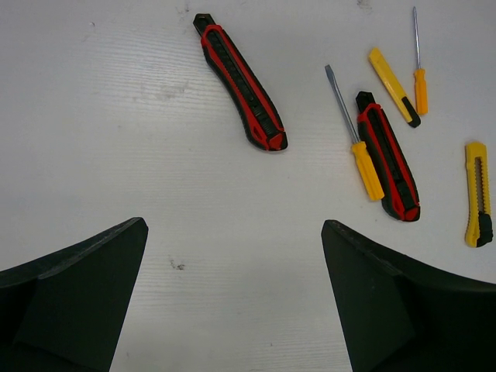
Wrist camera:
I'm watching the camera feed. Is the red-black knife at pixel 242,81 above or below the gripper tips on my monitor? above
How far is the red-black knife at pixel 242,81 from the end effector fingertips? 20.5 centimetres
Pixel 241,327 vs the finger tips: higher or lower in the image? lower
